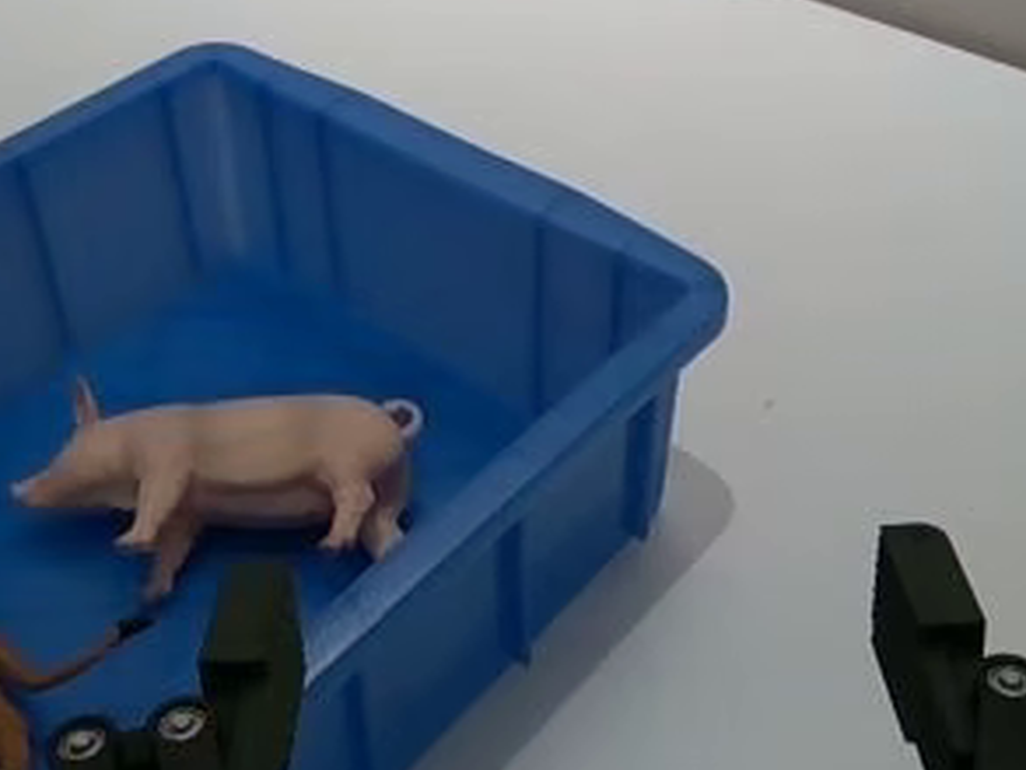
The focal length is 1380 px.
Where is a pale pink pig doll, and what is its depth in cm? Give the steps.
Position in the image: (183, 470)
Edge pixels: (22, 482), (403, 506)
Apparent size = sqrt((403 - 22)^2 + (506 - 482)^2) = 382 px
True size ≈ 9.1 cm
Distance from the camera = focal length * true size / apparent size = 1380 * 9.1 / 382 = 32.9 cm
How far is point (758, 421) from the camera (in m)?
0.372
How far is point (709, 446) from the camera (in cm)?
36.4
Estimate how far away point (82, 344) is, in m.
0.383
